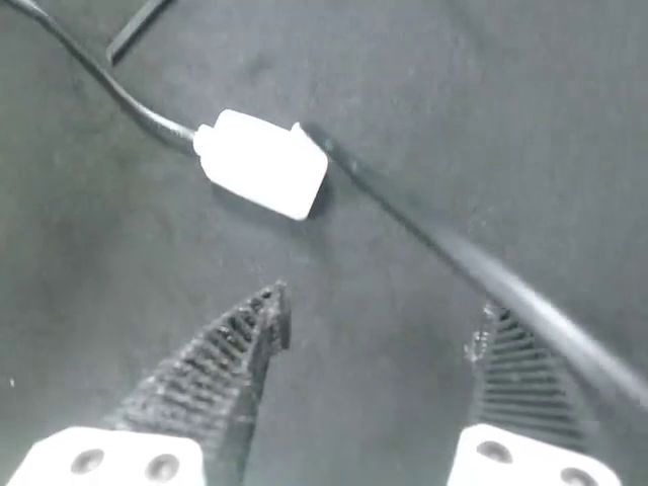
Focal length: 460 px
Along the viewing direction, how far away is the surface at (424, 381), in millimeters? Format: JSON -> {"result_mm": 199}
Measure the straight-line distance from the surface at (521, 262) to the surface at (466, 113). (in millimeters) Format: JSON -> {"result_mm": 74}
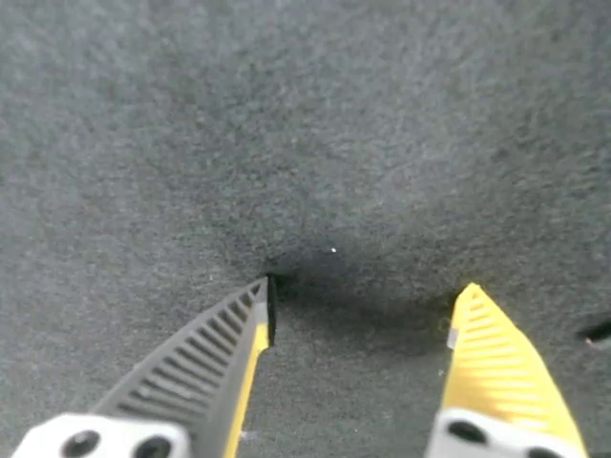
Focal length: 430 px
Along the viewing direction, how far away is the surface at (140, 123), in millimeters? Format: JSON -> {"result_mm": 163}
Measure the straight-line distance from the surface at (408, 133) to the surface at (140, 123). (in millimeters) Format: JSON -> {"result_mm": 98}
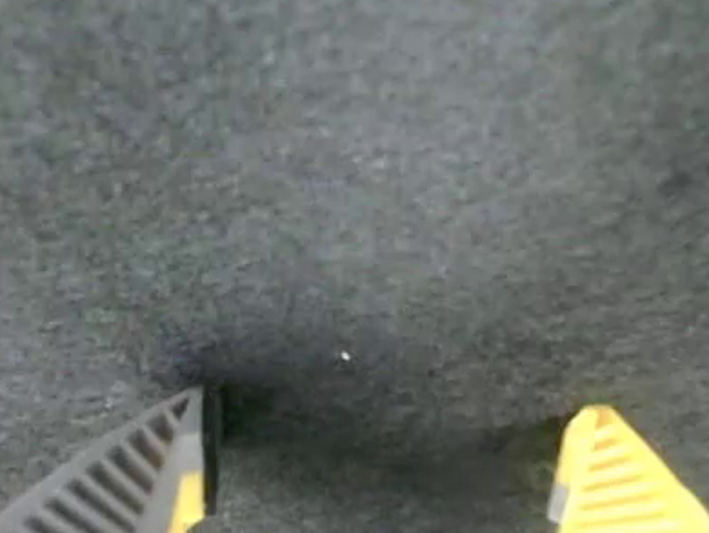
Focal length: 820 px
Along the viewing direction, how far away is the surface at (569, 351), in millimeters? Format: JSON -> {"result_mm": 192}
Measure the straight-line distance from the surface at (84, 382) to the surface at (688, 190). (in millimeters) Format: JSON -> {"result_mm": 139}
